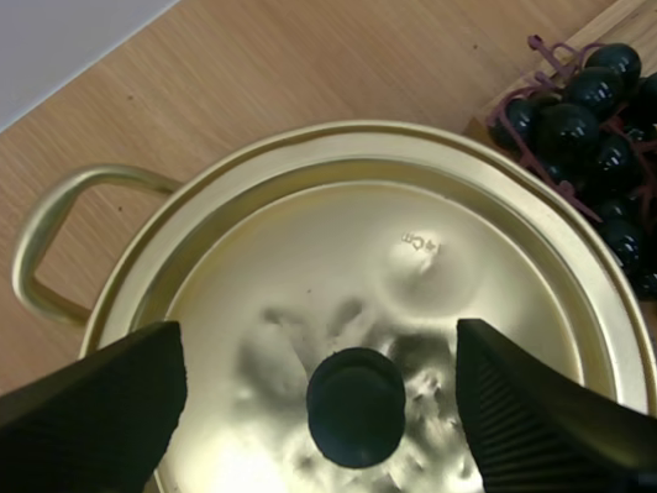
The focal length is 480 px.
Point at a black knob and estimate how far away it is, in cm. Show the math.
Location: (356, 405)
Edges: (356, 347), (356, 468)
Span in pixels = 468 - 347 = 121 px
Real span ≈ 2.9 cm
Depth = focal length · real span / span in pixels = 480 · 2.9 / 121 = 11.5 cm
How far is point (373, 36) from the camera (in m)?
0.239
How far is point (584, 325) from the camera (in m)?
0.145
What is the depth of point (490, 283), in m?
0.149
